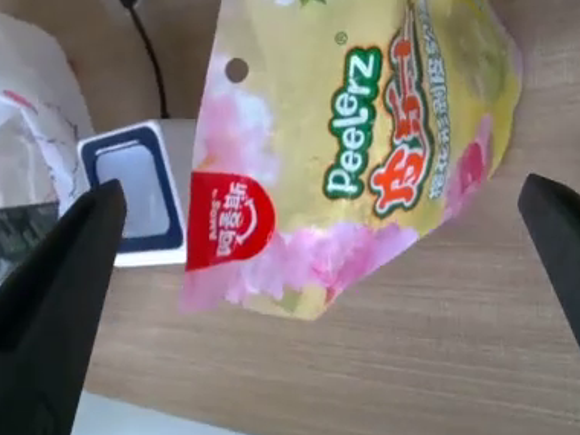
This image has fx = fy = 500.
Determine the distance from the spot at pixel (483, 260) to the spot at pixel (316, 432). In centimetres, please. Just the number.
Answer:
17.6
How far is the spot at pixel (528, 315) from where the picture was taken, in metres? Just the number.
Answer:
0.283
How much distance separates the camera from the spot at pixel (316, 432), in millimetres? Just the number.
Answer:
362
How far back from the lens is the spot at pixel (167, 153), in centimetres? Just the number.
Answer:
34.0
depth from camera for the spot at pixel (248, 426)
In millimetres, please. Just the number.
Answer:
394
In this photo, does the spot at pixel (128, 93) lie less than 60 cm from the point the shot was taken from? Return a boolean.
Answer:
true
